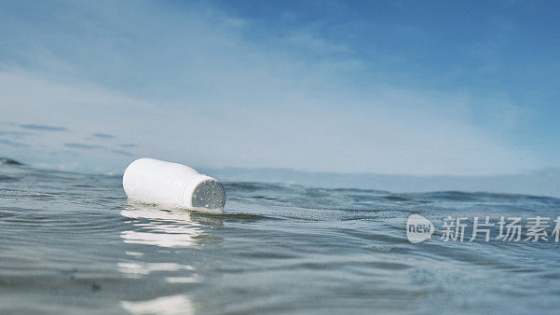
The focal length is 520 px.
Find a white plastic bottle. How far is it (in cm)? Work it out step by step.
Pixel: (172, 185)
Opposite edges: (124, 174), (224, 198)
Size in pixels = sqrt((224 - 124)**2 + (198 - 174)**2) = 103 px
Physical size ~ 14.0 cm
Depth = focal length * physical size / size in pixels = 520 * 14.0 / 103 = 70.7 cm
